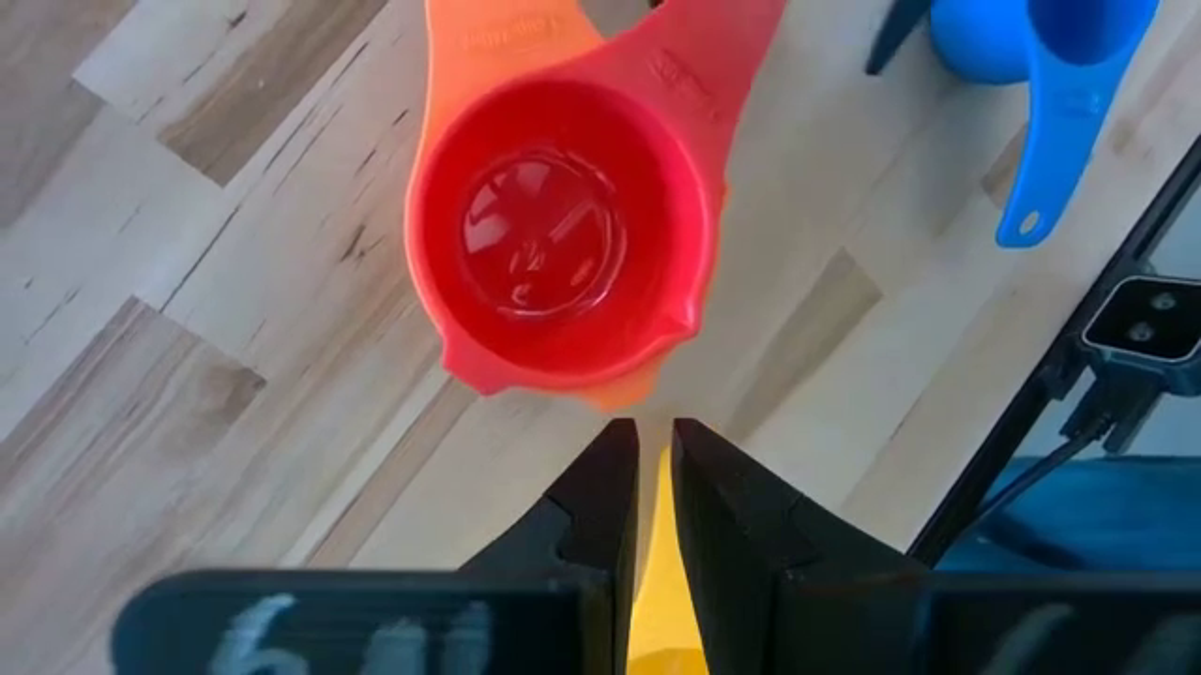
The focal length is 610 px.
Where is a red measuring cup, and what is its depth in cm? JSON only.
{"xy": [569, 184], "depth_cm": 19.1}
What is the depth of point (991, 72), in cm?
23.9
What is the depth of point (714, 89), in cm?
16.3
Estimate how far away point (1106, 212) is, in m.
0.302
